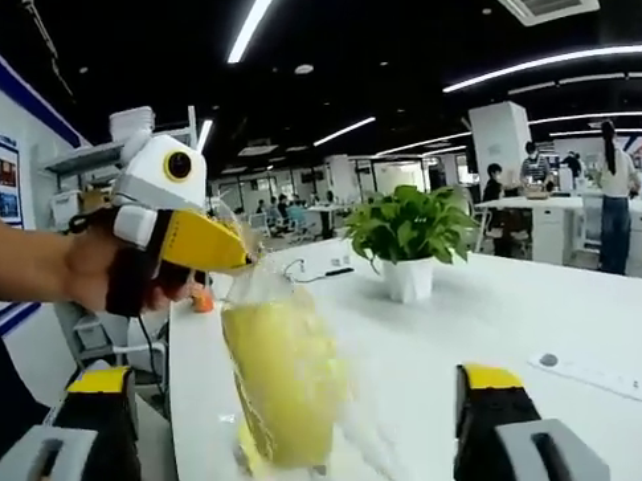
(1) Give me the depth of point (x=163, y=276).
Solution: Approx. 176 millimeters
(2) hey which is further back, point (x=387, y=436) or point (x=432, y=252)
Solution: Point (x=432, y=252)
(3) Compared with point (x=375, y=443), is point (x=442, y=383) closer to the camera?
Solution: No
(4) How far is point (x=467, y=82) from where the picture was taken?
Solution: Approx. 3272 millimeters
(5) Is point (x=183, y=219) at less than 91 millimeters from the camera?
Solution: No
